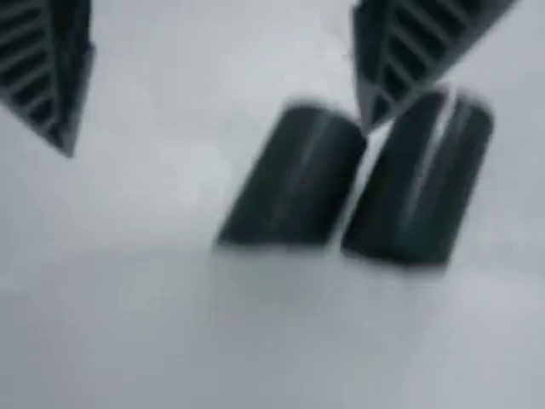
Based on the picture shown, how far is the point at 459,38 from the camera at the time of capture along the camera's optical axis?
6.0 cm

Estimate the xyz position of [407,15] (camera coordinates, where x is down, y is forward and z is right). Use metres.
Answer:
(-0.031, 0.064, 0.021)

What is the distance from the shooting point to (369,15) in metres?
0.08

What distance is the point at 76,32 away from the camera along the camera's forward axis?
80 millimetres

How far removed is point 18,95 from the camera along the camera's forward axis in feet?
0.27

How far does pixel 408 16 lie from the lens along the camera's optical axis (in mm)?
64

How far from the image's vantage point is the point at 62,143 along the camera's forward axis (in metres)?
0.10

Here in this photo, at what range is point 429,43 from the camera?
2.57 inches

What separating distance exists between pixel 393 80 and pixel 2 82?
0.264 feet

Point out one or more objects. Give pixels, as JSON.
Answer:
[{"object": "white sheet", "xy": [255, 341]}]

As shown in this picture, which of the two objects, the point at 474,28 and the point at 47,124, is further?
the point at 47,124

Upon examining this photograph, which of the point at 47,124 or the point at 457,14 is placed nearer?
the point at 457,14

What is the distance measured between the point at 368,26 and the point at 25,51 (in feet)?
0.22

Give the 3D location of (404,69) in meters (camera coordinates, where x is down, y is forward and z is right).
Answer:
(-0.025, 0.072, 0.023)

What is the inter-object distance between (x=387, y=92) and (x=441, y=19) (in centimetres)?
1.9

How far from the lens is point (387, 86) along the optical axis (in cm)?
7.7
